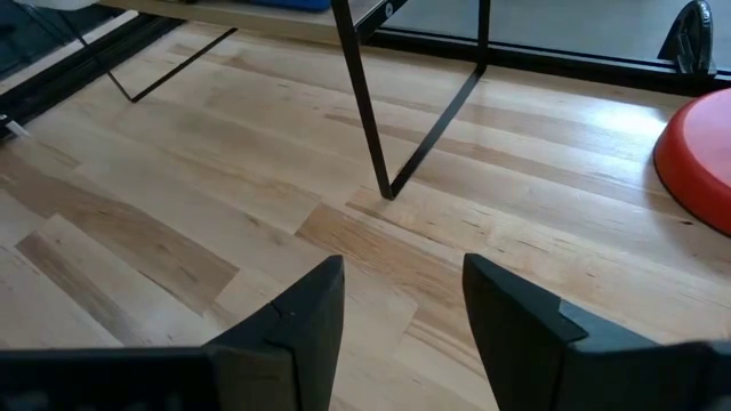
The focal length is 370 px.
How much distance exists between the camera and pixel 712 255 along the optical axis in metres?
0.240

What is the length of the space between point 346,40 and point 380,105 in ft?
0.638

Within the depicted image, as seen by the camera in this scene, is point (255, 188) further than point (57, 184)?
No

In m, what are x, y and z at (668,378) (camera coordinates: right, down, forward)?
(0.033, 0.019, 0.042)

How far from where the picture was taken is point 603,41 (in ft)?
1.251

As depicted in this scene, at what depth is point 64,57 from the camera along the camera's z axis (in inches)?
22.35

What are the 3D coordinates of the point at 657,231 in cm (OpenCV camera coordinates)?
(19.7, 1.7, 25.6)

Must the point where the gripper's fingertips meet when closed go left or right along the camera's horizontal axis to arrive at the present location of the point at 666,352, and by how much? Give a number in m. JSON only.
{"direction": "right", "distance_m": 0.023}

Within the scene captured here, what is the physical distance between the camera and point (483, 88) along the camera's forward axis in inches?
15.07

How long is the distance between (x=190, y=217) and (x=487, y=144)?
0.905ft

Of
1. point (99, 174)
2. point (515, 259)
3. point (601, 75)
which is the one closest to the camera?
point (515, 259)

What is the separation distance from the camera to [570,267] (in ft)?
0.816

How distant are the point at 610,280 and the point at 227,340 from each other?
0.254 m

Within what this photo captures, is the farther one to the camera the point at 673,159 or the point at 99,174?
the point at 99,174

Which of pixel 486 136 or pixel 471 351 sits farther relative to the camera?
pixel 486 136

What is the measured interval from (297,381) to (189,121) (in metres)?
0.448

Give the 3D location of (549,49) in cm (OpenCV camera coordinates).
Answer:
(18.3, -16.4, 38.3)

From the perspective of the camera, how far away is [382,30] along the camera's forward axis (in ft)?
1.535

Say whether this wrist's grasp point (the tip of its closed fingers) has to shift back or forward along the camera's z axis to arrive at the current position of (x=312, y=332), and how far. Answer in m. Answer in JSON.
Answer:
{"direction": "back", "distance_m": 0.041}

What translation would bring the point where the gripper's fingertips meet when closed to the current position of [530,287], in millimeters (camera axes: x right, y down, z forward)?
(24, -1, -26)

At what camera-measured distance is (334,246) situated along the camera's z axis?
0.289m

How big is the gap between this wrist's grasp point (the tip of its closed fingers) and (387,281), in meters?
0.157

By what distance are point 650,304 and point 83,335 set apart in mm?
394

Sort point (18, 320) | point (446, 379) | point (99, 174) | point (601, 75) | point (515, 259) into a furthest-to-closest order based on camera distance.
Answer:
point (99, 174)
point (601, 75)
point (18, 320)
point (515, 259)
point (446, 379)

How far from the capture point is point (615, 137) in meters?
0.314

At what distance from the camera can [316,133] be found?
38.1 cm

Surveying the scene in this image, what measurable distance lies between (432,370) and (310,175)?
7.87 inches
